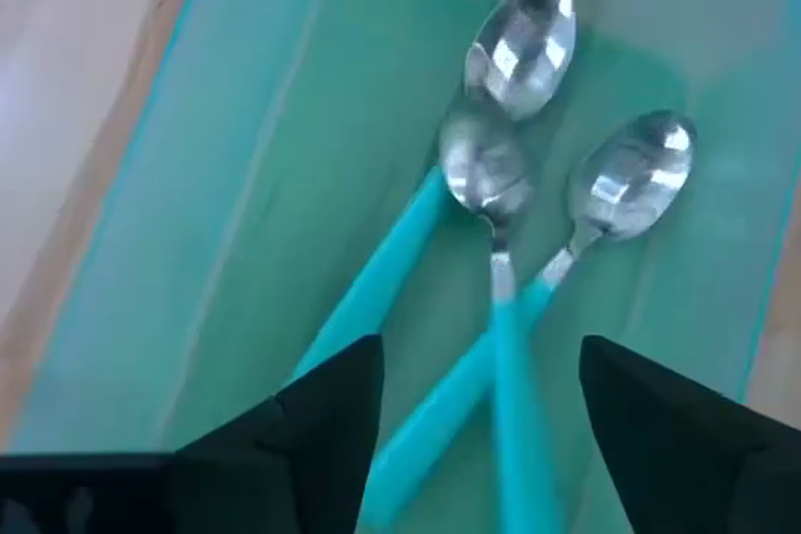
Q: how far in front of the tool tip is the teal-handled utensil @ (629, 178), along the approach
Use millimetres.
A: 92 millimetres
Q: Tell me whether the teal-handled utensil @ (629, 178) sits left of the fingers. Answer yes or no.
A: no
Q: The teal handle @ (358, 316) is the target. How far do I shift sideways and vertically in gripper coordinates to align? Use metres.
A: left 0.042 metres; down 0.024 metres
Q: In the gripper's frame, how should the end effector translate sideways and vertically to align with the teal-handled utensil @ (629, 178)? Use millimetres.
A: right 63 millimetres; up 25 millimetres
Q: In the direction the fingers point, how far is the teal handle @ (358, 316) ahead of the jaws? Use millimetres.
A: 72 millimetres
